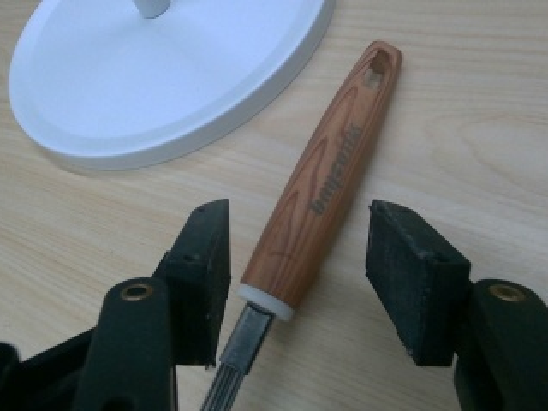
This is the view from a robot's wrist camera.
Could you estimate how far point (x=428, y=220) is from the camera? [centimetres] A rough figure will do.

14

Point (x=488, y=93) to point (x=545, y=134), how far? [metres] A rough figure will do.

0.03

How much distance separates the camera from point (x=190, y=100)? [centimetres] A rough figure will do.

18

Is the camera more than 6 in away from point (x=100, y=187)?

yes

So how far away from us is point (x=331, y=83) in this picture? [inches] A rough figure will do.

7

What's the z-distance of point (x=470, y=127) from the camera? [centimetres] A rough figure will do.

15

